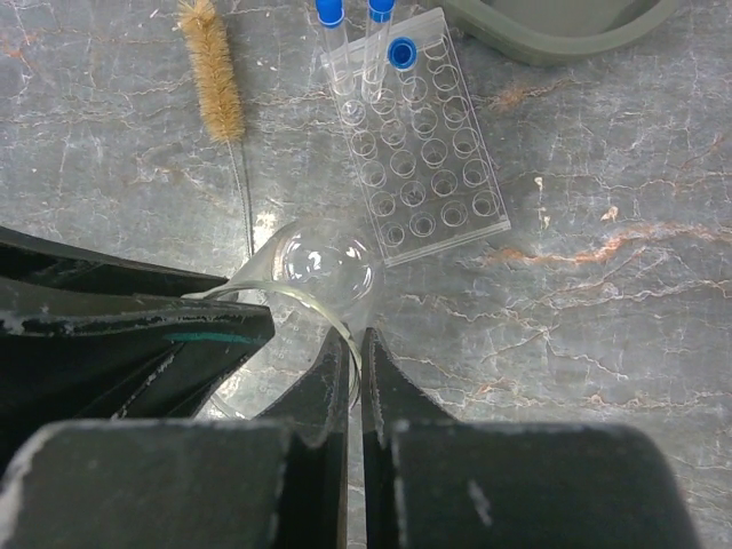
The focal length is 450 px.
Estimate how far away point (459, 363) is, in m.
0.29
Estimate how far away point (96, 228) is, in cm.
32.8
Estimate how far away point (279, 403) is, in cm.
8.4
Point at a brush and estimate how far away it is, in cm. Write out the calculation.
Location: (199, 22)
Opposite edges: (208, 130), (242, 122)
Size in pixels = √((242 − 208)² + (130 − 122)²) = 35 px
Real size ≈ 2.3 cm
Depth = focal length × real size ÷ size in pixels = 450 × 2.3 ÷ 35 = 29.6 cm
